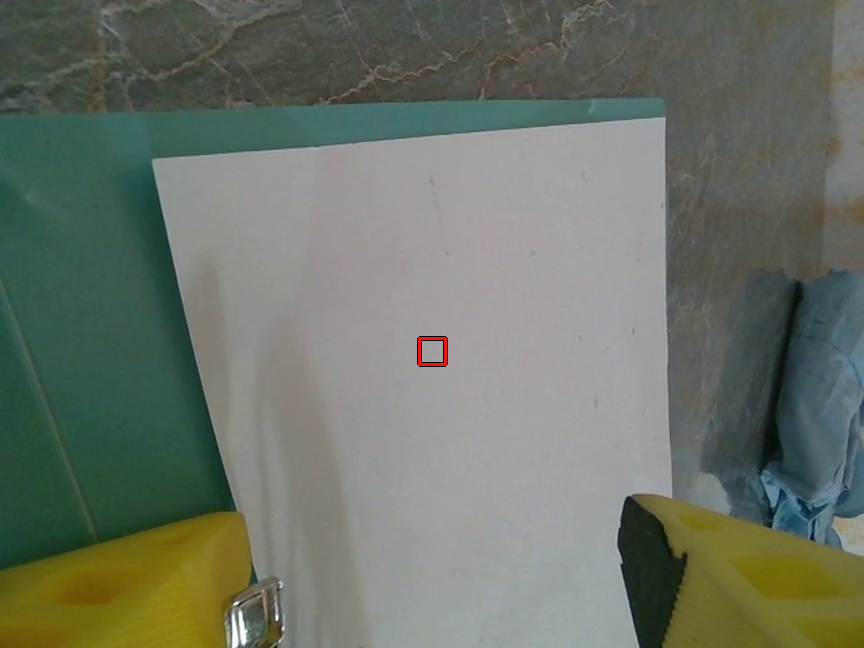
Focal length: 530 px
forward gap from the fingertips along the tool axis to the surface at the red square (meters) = 0.049
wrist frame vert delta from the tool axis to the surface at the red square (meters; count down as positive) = -0.008
